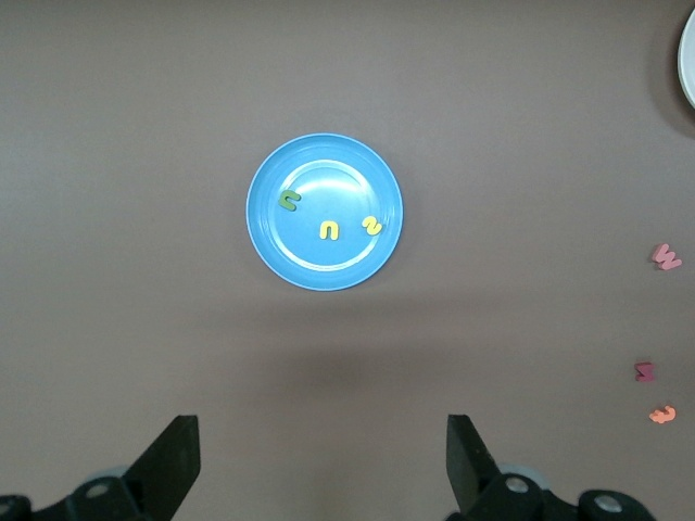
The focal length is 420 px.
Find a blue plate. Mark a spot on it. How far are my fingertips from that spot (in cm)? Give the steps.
Where the fingertips would meet: at (324, 424), depth: about 16.4 cm
Blue plate: at (327, 163), depth: about 54.0 cm
Ahead = object depth - fingertip depth = 54.0 - 16.4 = 37.6 cm
Right of the fingertips: about -2.0 cm
Down from the fingertips: about -19.3 cm
Total distance = sqrt(ahead^2 + right^2 + down^2) = sqrt(37.6^2 + (-2.0)^2 + (-19.3)^2) = 42.3 cm
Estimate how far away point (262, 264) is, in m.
0.563
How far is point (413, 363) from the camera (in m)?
0.576
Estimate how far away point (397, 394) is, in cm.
58.1
